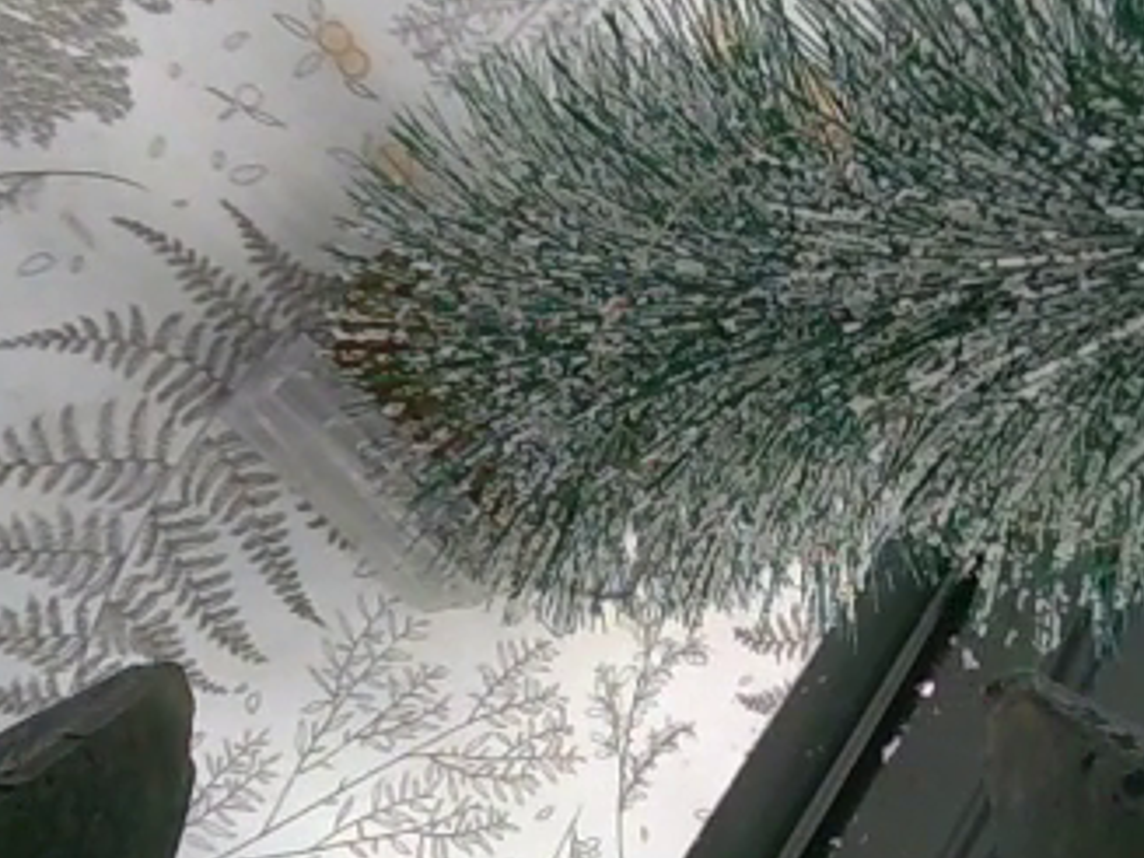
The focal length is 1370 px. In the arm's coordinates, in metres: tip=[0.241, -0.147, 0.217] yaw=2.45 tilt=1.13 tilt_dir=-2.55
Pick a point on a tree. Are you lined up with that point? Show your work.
Tree: pixel (1075, 253)
Spot straight below the gripper: (141, 738)
Error right in the image ≈ 0.065 m
Error up in the image ≈ 0.060 m
Image right, in the arm's axes = (cos(yaw), sin(yaw)) = (cos(2.45), sin(2.45)) = (-0.770, 0.638)
Image up, in the arm's axes = (-sin(yaw), cos(yaw)) = (-0.638, -0.770)
Move = error right × image right + error up × image up = 0.065 × (-0.770, 0.638) + 0.060 × (-0.638, -0.770) = (-0.088, -0.005) m
Target = tip + move = (0.241, -0.147) + (-0.088, -0.005) = (0.153, -0.152) m
Length of the move = √((-0.088)² + (-0.005)²) = 0.088 m
Lined up (within 0.02 m)? 0.088 ≥ 0.02, so no
